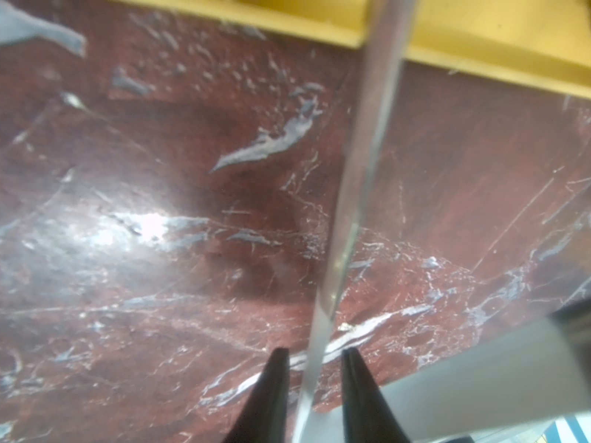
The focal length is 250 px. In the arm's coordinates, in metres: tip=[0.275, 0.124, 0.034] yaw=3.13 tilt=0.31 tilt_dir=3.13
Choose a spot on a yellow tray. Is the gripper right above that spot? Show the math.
Yellow tray: pixel (523, 42)
Spot straight below the gripper: (299, 309)
Error right in the picture ≈ 0.079 m
Error up in the picture ≈ 0.101 m
Picture right, in the arm's axes = (cos(yaw), sin(yaw)) = (cos(3.13), sin(3.13)) = (-1.000, 0.012)
Picture up, in the arm's axes = (-sin(yaw), cos(yaw)) = (-0.012, -1.000)
Move = error right × picture right + error up × picture up = 0.079 × (-1.000, 0.012) + 0.101 × (-0.012, -1.000) = (-0.080, -0.100) m
Goal = tip + move = (0.275, 0.124) + (-0.080, -0.100) = (0.195, 0.024) m
Length of the move = √((-0.080)² + (-0.100)²) = 0.128 m
Lined up (within 0.02 m)? 0.128 ≥ 0.02, so no
